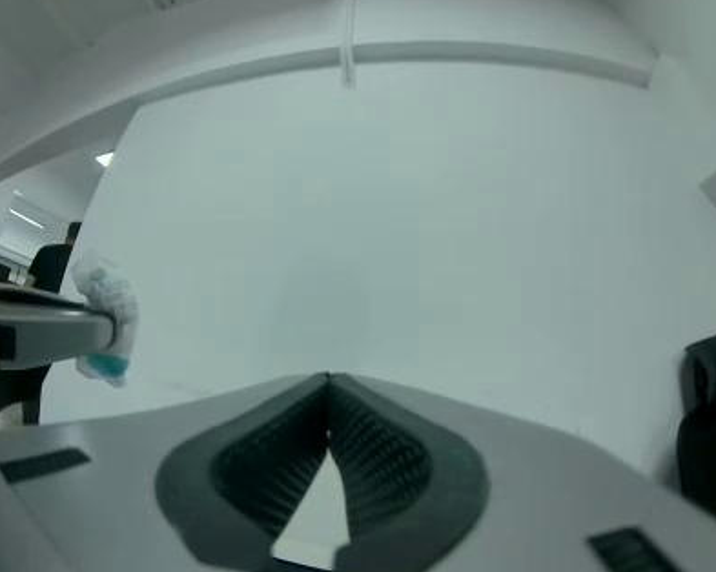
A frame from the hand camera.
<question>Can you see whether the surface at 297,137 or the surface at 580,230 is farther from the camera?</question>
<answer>the surface at 297,137</answer>
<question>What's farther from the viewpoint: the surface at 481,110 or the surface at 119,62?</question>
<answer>the surface at 119,62</answer>
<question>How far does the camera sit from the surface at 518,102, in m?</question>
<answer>0.65m</answer>
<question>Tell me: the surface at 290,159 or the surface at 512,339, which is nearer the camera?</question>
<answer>the surface at 512,339</answer>
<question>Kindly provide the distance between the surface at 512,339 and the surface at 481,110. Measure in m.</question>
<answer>0.62m</answer>
